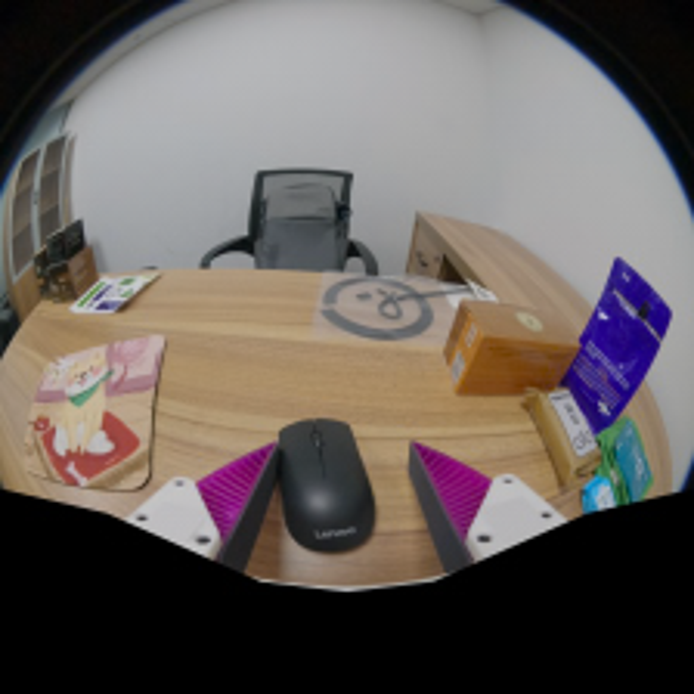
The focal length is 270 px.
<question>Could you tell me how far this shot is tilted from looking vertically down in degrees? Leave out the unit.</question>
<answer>50</answer>
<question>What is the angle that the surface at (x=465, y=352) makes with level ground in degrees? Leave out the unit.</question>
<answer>88</answer>
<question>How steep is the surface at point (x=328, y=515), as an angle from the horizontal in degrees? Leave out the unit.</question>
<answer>34</answer>
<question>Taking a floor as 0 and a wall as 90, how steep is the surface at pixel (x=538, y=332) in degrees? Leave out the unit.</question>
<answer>4</answer>
